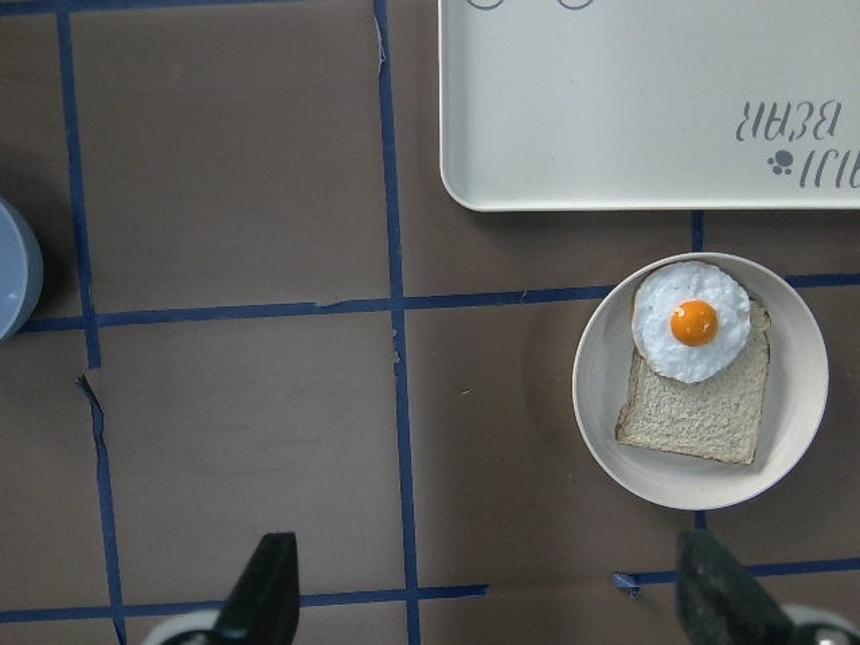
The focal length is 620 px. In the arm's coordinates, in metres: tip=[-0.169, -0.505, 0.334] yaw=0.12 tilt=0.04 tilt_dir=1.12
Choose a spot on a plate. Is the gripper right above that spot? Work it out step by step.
Plate: at (598, 418)
Where the gripper would land: (440, 365)
Gap right in the image ~ 0.125 m
Gap up in the image ~ -0.042 m
Image right, in the arm's axes = (cos(yaw), sin(yaw)) = (cos(0.12), sin(0.12)) = (0.993, 0.120)
Image up, in the arm's axes = (-sin(yaw), cos(yaw)) = (-0.120, 0.993)
Move = gap right * image right + gap up * image up = 0.125 * (0.993, 0.120) + (-0.042) * (-0.120, 0.993) = (0.129, -0.027) m
New position = tip + move = (-0.169, -0.505) + (0.129, -0.027) = (-0.040, -0.532) m
Length of the move = sqrt(0.129**2 + (-0.027)**2) = 0.132 m
Lined up (within 0.02 m)? 0.132 >= 0.02, so no
